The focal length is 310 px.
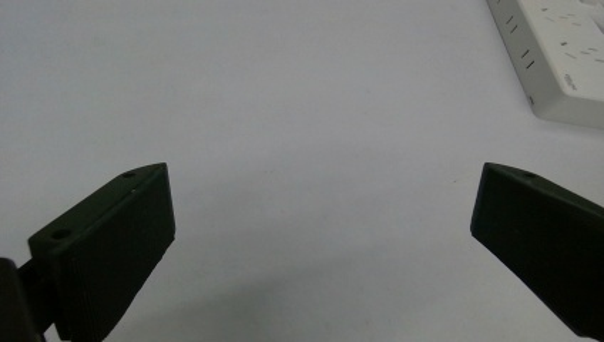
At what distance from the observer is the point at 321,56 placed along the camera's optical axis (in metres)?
0.22

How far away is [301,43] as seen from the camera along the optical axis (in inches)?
8.78

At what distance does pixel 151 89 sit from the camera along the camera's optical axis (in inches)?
7.17

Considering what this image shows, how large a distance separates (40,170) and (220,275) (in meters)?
0.10

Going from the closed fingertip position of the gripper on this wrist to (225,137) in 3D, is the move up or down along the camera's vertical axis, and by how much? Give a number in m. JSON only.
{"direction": "up", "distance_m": 0.025}

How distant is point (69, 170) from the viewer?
0.490ft

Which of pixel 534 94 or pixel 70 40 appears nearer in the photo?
pixel 70 40

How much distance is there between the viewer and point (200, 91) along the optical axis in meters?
0.19

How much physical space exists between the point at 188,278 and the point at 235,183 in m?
0.05

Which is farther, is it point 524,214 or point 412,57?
point 412,57

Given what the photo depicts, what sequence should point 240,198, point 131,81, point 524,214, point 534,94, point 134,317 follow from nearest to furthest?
point 524,214 → point 134,317 → point 240,198 → point 131,81 → point 534,94

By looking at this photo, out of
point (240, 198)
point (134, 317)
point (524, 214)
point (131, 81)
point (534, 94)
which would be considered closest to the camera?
point (524, 214)

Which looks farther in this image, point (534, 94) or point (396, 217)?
point (534, 94)

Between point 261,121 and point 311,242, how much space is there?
0.251ft

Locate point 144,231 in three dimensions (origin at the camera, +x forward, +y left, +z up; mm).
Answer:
(76, 39, -15)

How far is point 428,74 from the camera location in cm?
22.6

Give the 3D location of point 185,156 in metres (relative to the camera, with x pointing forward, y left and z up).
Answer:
(0.162, 0.060, 0.008)

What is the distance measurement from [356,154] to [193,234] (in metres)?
0.10

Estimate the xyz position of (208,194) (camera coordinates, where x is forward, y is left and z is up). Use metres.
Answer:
(0.153, 0.046, -0.012)

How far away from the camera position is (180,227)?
5.63 inches

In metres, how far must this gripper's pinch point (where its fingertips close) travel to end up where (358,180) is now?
0.06

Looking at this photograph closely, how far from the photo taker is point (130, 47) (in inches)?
7.74

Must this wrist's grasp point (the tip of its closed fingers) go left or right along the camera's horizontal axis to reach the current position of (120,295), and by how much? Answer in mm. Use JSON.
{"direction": "left", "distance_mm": 51}

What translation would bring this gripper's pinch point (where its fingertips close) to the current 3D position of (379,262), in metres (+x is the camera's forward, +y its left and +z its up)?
(0.035, -0.027, -0.038)

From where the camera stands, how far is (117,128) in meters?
0.17

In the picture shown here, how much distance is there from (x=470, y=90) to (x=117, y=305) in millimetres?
244

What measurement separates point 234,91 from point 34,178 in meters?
0.11
